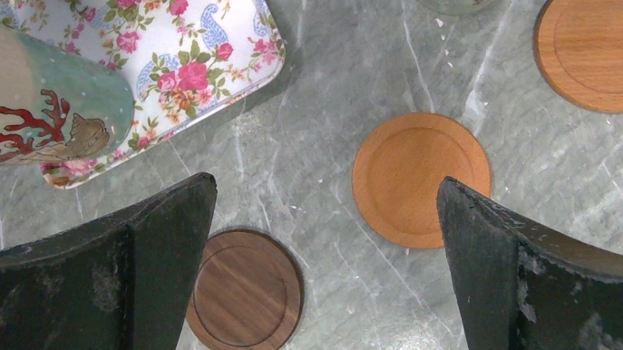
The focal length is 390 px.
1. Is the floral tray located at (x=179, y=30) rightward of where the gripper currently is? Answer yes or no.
No.
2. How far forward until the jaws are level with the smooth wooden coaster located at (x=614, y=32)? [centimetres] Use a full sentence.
For the fingertips to be even with the smooth wooden coaster located at (x=614, y=32), the arm must advance 12.6 centimetres.
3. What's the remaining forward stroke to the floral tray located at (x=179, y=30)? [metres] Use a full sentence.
The forward distance from the fingertips along the tool axis to the floral tray located at (x=179, y=30) is 0.171 metres.
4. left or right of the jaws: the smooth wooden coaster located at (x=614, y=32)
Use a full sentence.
The smooth wooden coaster located at (x=614, y=32) is positioned to the gripper's right.
